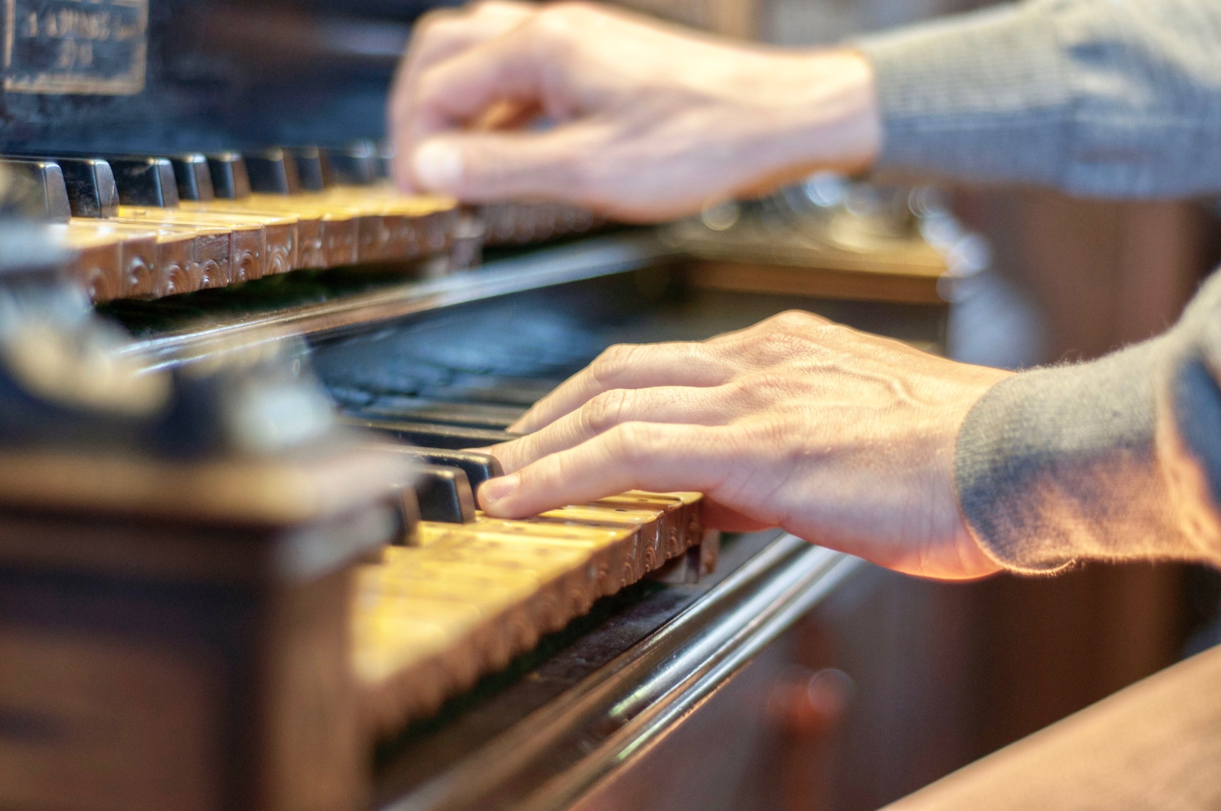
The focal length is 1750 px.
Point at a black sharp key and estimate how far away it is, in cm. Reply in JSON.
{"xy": [435, 434], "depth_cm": 67.2}
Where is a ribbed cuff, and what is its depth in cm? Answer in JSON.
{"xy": [1070, 465], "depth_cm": 62.8}
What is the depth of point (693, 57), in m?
0.95
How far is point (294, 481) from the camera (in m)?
0.46
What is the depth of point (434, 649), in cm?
49.1
